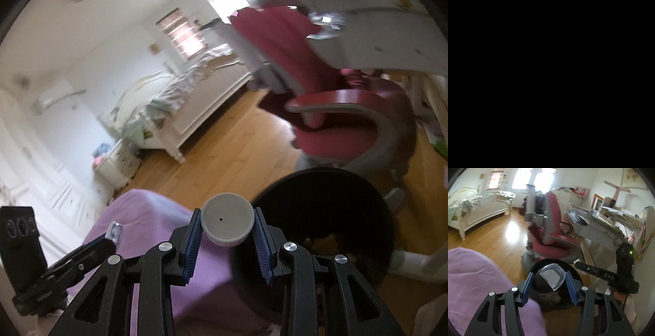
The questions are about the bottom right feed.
Depth to the wood floor at (511, 231), please. A rough figure will do.
=> about 5ft
how far is pixel (512, 240) from the wood floor at (511, 231) in real life
A rough figure will do.
=> about 1ft
Relative to the camera, is pixel (494, 233) nearer than pixel (512, 210)?
=> yes
Is pixel (527, 250) or is pixel (546, 246) the farther one from the camera?
=> pixel (527, 250)
Which is the more distant of pixel (538, 195) and pixel (512, 240)?
=> pixel (538, 195)
How far does the camera sit from pixel (520, 215)? A rough figure will do.
=> about 7ft
